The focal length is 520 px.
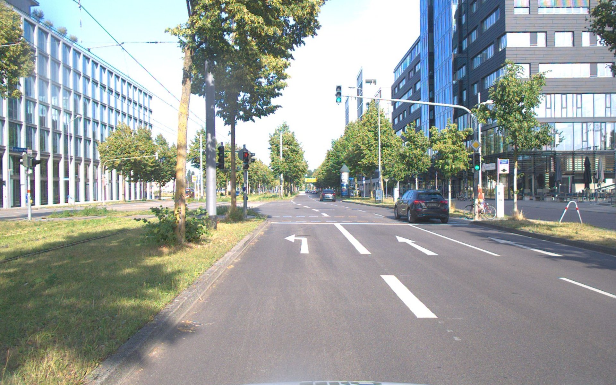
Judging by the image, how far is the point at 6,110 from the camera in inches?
2586

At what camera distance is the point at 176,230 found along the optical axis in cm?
1187

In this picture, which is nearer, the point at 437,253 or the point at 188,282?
the point at 188,282

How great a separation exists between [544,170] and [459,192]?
396 inches

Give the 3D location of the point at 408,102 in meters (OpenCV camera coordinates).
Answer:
(4.74, -4.10, 25.73)

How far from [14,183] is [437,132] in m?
62.2

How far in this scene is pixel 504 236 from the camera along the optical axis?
16.9 m

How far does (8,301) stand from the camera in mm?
6331

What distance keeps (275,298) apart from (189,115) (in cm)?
657

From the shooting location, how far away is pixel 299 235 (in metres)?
16.6

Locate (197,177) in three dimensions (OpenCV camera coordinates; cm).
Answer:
(-1495, -140, 6709)

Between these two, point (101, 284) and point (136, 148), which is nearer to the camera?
point (101, 284)

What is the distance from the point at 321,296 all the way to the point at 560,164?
55271 mm

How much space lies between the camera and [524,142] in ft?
68.6

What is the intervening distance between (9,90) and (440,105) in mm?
19537

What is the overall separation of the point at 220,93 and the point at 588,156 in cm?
4944

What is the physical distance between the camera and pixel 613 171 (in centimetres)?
5606

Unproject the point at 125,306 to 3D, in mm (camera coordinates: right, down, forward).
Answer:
(-2132, 1269, 5888)

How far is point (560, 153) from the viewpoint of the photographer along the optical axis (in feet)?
183

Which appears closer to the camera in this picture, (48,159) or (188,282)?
(188,282)

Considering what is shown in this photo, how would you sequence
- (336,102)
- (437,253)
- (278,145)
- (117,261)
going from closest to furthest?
(117,261) < (437,253) < (336,102) < (278,145)

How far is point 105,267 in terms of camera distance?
8977 mm

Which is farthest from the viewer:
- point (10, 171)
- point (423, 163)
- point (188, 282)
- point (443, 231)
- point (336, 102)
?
point (10, 171)
